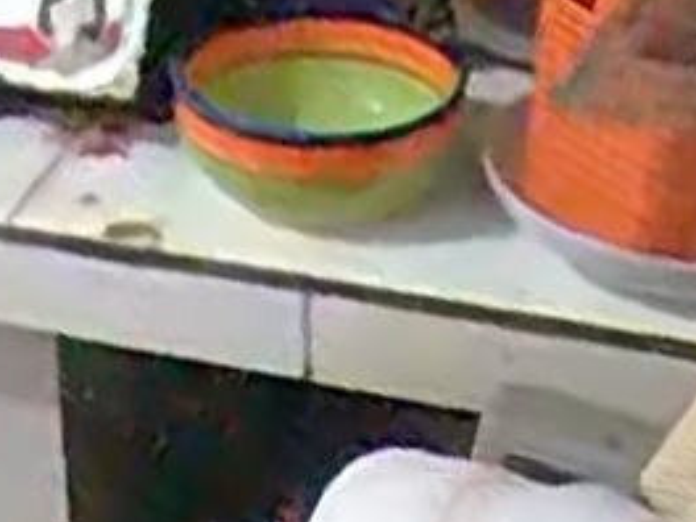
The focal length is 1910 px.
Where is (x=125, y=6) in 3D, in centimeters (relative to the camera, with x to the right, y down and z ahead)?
(-10.5, -11.9, 90.4)

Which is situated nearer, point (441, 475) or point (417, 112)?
point (441, 475)

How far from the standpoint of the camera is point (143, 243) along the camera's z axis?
888 millimetres

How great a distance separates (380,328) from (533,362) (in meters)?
0.075

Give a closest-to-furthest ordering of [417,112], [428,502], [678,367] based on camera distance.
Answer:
[428,502]
[678,367]
[417,112]

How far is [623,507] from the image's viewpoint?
69.3 cm

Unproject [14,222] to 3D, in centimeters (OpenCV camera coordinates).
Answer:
(-15.8, -1.8, 90.3)

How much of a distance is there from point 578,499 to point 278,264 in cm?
23.0

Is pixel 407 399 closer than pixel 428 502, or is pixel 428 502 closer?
pixel 428 502

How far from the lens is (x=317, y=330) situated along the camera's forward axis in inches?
34.61

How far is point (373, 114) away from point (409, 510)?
247mm

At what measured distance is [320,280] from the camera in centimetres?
87.8

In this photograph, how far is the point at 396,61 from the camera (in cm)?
90.8

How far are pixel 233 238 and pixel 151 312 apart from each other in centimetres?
5.4

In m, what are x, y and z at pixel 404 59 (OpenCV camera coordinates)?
(0.026, -0.094, 0.907)

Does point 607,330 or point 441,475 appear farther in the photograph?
point 607,330

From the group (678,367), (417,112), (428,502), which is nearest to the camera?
(428,502)

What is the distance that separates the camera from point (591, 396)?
0.814 m

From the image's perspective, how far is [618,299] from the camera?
815 mm

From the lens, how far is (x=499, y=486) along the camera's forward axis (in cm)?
71.8

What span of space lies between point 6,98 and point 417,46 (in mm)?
197

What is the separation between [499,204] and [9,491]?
0.376 m

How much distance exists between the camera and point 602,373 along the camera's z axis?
813mm
